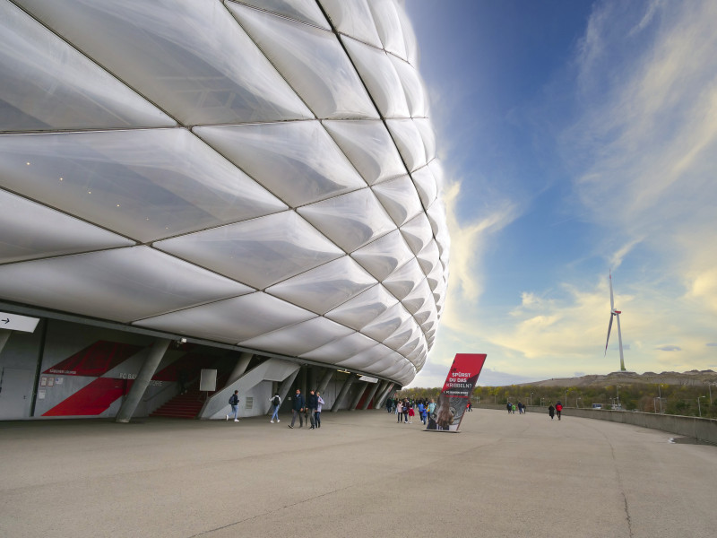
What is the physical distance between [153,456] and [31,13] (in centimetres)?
656

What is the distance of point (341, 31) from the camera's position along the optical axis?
885 centimetres

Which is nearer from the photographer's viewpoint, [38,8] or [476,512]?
[476,512]

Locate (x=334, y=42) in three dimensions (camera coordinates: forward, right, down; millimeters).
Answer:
(8734, -453, -4317)

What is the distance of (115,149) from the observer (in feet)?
24.5

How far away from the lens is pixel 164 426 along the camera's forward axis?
1284cm

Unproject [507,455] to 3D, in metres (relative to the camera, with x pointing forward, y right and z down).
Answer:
(9.59, 3.12, 3.91)

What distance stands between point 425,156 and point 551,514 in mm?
11843

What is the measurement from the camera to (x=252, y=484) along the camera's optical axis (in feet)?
18.2

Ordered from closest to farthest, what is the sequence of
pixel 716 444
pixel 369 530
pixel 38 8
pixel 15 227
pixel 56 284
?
pixel 369 530 < pixel 38 8 < pixel 15 227 < pixel 56 284 < pixel 716 444

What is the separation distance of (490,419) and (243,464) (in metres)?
23.8

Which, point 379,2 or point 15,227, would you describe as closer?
point 15,227

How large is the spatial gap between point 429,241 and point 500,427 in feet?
29.0

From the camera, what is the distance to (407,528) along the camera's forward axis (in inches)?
159

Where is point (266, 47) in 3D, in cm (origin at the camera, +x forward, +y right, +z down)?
(780, -157, -378)

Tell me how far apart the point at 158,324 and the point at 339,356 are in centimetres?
899

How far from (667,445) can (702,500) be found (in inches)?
385

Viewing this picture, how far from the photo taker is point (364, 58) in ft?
31.3

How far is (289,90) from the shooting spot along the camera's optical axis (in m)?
8.51

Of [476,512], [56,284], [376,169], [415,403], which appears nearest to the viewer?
[476,512]

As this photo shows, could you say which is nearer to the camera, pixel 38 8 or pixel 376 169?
pixel 38 8

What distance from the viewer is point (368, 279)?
50.9ft

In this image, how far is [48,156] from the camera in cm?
709
